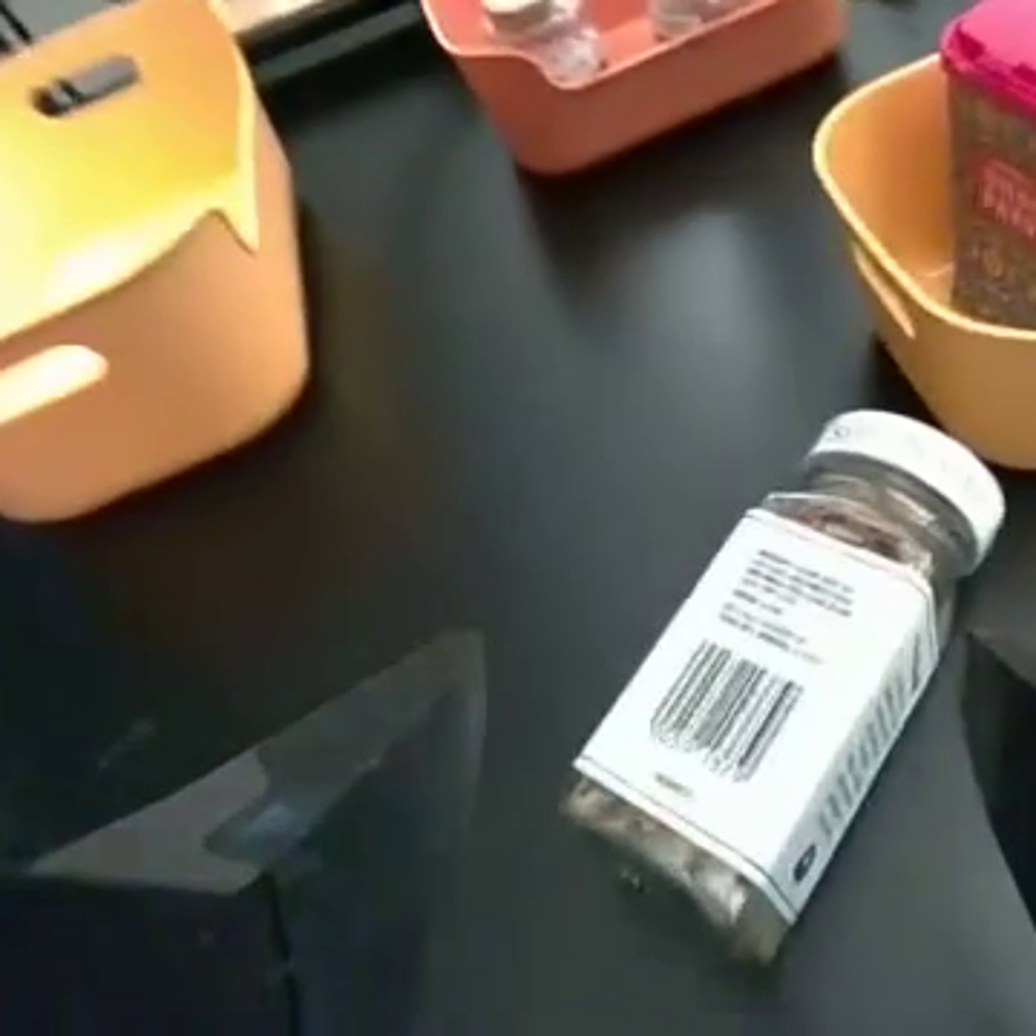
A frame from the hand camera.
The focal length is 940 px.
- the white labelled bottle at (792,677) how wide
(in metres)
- 0.049 m
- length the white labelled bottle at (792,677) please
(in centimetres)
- 10.4 cm
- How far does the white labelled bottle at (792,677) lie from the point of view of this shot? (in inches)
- 6.8 in
